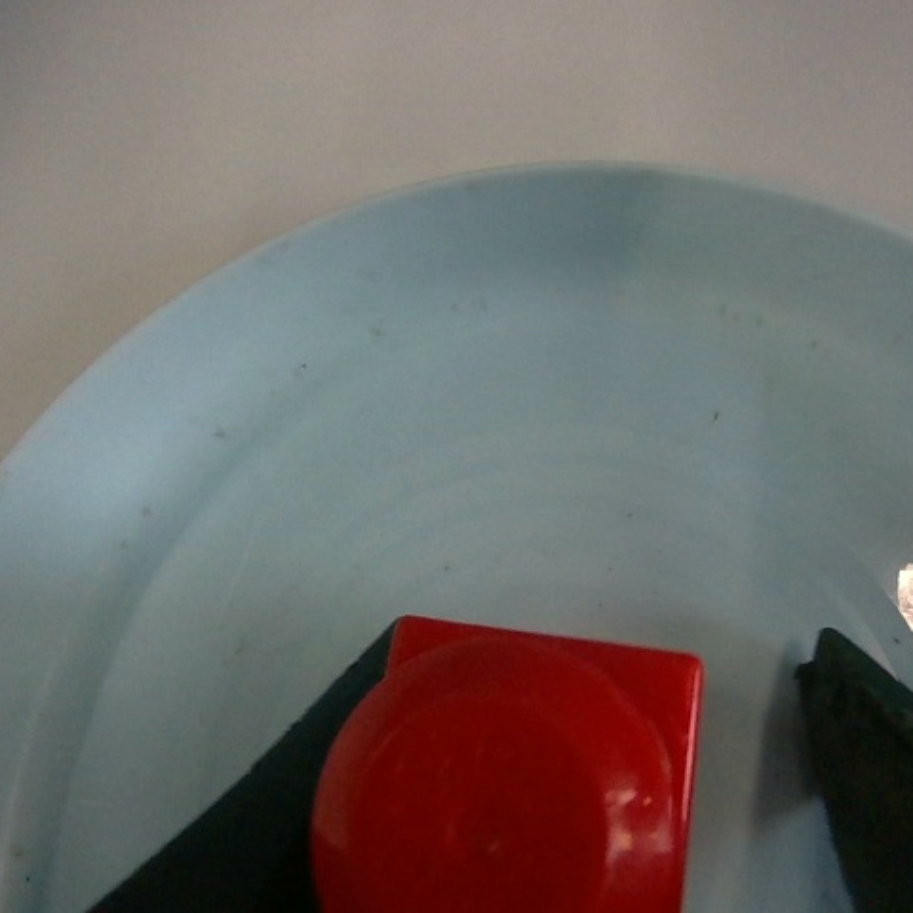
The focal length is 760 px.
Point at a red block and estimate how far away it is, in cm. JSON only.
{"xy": [512, 771], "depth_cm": 6.2}
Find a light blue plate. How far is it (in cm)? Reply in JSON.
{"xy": [617, 404], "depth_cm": 12.0}
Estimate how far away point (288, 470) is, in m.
0.122
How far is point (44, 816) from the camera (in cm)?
10.8
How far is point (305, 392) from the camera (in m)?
0.126
